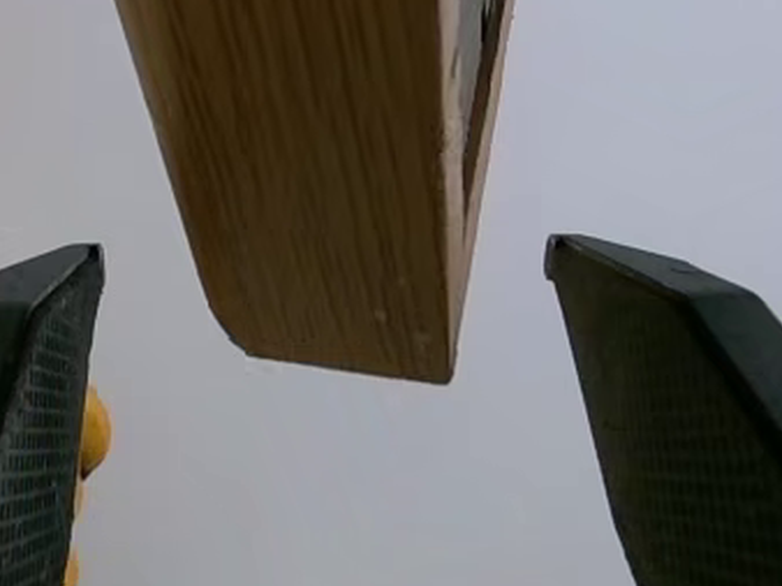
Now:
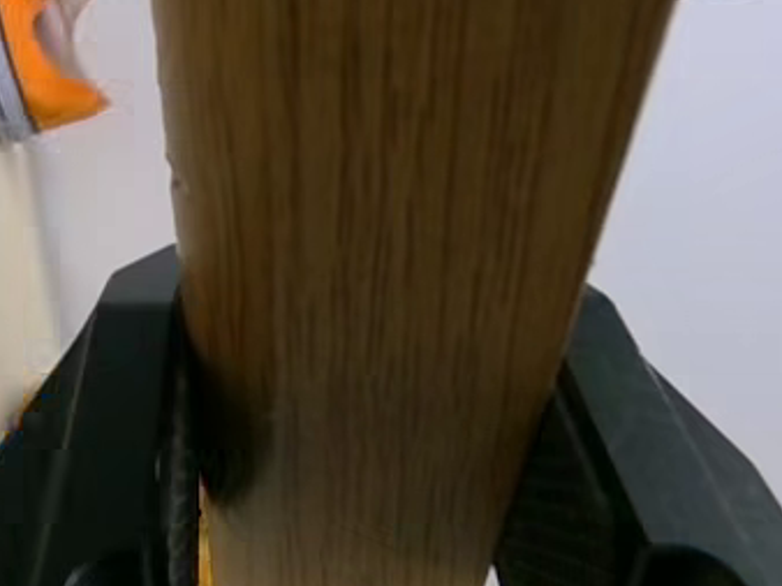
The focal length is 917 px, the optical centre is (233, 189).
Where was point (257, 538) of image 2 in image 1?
on the gripper
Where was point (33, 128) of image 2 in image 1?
out of view
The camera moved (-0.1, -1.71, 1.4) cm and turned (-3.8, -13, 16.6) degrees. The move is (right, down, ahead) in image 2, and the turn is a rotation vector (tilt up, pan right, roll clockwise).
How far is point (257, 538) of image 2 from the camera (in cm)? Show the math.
Match in image 1: it moves with the camera, so can't triangulate
Depth ≈ 8.7 cm
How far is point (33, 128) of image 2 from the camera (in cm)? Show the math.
Match in image 1: out of view, so can't triangulate
Depth ≈ 52.7 cm
